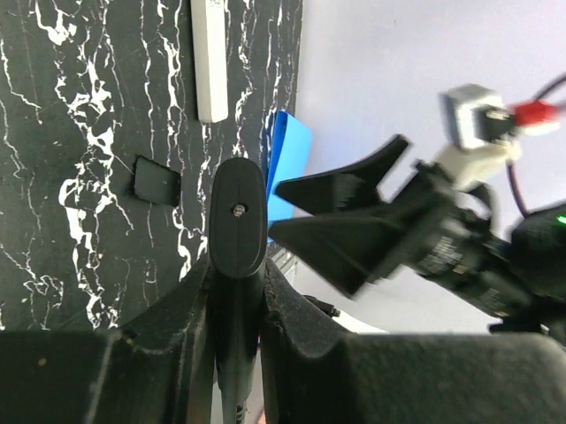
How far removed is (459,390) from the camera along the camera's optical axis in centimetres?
3.3

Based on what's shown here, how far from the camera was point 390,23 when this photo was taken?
714mm

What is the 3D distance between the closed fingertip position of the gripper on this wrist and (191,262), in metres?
0.325

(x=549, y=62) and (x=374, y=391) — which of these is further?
(x=549, y=62)

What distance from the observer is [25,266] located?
242 millimetres

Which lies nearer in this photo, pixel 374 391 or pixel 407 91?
pixel 374 391

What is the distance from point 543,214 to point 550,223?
1.3 cm

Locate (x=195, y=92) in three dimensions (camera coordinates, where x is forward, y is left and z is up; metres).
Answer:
(0.406, 0.096, 0.129)

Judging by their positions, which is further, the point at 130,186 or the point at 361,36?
the point at 361,36

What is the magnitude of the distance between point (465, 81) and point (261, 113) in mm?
372

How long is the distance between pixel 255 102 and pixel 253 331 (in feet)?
1.630

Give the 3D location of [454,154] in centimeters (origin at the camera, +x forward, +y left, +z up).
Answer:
(27.8, -11.7, 4.0)

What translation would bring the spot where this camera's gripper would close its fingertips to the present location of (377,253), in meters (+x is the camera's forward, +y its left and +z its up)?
(0.124, -0.082, -0.010)

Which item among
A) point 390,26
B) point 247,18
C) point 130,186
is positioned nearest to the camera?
point 130,186

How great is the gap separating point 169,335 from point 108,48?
283 mm

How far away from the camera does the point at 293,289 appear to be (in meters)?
0.109

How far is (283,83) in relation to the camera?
654 mm

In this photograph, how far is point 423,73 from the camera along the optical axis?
28.11 inches

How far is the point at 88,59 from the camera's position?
26.8cm

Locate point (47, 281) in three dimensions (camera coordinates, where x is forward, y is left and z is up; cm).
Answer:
(26.1, 17.2, -5.1)

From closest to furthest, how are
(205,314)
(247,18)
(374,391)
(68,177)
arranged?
1. (374,391)
2. (205,314)
3. (68,177)
4. (247,18)

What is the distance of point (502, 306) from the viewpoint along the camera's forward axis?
316mm

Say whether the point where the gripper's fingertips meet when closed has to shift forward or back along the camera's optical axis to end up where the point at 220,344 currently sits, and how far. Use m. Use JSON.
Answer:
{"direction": "back", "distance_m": 0.043}

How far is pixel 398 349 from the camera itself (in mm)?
35

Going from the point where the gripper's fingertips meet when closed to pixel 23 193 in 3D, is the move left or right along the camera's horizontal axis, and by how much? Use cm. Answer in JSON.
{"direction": "left", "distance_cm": 15.3}

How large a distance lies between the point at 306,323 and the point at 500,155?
0.783ft

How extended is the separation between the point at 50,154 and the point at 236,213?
0.714 feet
